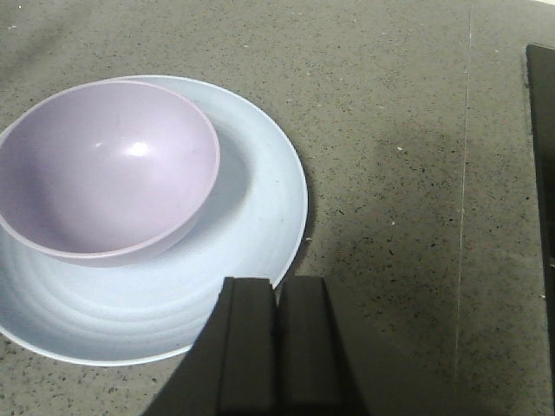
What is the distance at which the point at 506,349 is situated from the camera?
10.74 inches

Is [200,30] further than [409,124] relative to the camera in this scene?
Yes

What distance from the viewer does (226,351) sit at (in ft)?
0.26

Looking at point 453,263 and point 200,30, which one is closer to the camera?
point 453,263

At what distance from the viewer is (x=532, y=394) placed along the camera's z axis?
258mm

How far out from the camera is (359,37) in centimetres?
44.6

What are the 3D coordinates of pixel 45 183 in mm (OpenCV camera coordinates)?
(-150, -7, 280)

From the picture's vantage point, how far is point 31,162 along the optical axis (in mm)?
275

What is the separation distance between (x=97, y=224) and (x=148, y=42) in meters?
0.21

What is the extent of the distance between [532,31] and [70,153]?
19.02 inches

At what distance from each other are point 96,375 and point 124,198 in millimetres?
112

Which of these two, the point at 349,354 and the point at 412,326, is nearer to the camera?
the point at 349,354

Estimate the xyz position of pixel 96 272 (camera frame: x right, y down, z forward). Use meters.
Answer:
(-0.113, 0.049, 0.272)

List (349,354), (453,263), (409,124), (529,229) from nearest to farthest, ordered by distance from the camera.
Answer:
(349,354) < (453,263) < (529,229) < (409,124)

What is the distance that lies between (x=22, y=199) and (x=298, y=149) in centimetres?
19.7

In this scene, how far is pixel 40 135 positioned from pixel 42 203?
0.04 metres

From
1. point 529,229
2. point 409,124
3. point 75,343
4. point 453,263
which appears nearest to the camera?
point 75,343

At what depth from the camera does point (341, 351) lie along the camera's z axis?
80mm

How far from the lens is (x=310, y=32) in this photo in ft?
1.46

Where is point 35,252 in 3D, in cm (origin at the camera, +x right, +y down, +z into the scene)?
(-15.2, 3.7, 27.4)

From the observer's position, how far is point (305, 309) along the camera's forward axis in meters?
0.10

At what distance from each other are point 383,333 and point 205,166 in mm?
156

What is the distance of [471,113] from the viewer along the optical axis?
0.40 m
